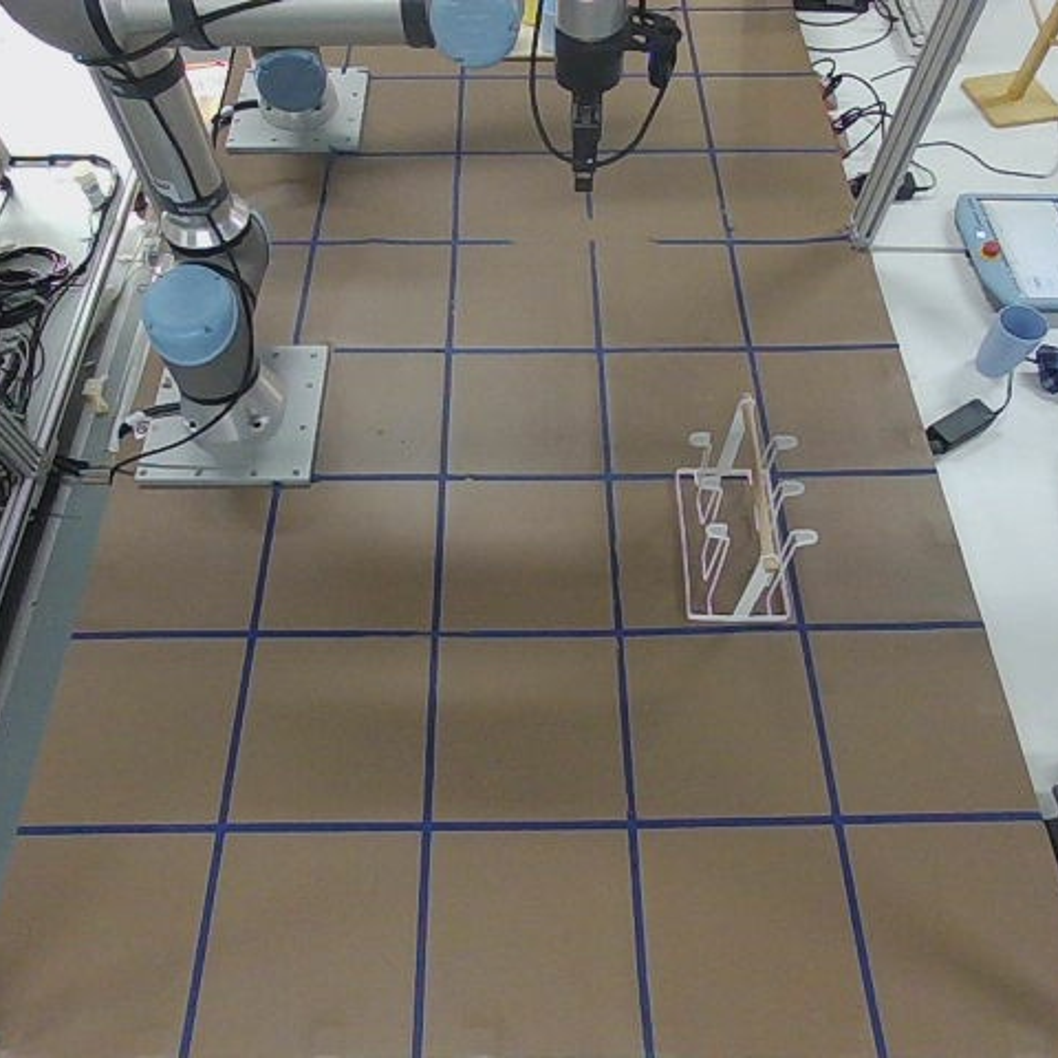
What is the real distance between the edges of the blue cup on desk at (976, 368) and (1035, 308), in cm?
12.1
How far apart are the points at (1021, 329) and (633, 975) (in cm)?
113.5
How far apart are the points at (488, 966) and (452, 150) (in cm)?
135.6
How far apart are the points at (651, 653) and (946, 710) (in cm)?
36.5
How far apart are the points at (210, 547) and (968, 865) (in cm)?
102.0
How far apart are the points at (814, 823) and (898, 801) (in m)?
0.105
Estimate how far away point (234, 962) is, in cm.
87.7
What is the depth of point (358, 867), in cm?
92.3
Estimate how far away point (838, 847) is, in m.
0.928
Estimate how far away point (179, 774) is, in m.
0.973
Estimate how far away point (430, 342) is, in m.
1.305
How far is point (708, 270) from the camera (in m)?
1.382
